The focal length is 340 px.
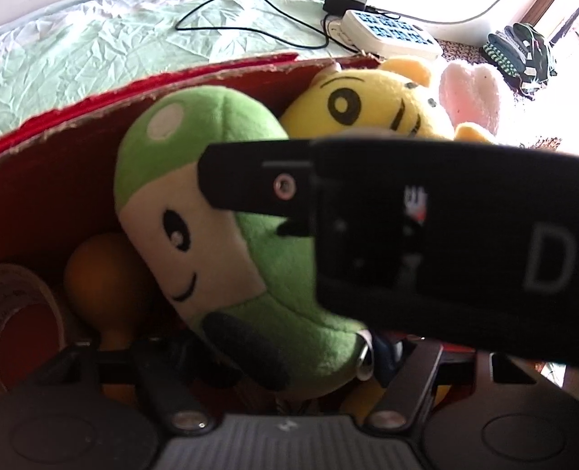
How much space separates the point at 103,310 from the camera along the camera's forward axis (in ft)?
0.498

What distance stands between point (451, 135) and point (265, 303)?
0.360ft

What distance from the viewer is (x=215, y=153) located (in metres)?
0.086

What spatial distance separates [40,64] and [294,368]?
0.421m

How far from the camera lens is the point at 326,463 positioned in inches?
1.89

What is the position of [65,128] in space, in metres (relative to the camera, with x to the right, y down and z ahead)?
(-0.087, -0.041, 0.104)

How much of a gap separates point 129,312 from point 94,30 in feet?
1.272

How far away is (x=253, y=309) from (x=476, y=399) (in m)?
0.068

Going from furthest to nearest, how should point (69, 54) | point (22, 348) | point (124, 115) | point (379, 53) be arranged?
point (379, 53), point (69, 54), point (22, 348), point (124, 115)

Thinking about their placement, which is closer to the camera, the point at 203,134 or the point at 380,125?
the point at 203,134

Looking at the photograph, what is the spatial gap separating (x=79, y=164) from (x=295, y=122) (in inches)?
4.08

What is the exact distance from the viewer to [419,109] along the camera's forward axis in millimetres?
135

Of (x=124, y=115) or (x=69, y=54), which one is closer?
(x=124, y=115)

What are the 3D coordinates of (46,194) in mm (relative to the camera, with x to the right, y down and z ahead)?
(-110, -19, 123)

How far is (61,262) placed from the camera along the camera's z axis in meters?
0.165

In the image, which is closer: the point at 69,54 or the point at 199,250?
the point at 199,250

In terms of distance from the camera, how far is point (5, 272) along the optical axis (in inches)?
5.25

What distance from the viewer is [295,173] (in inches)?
2.94

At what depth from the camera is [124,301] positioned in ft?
0.511

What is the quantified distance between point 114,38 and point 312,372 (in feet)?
1.406

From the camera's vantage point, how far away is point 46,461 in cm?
3.7

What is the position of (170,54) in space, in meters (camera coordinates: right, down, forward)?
(-0.137, -0.208, 0.331)

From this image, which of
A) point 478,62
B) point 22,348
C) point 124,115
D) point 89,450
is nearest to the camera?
point 89,450
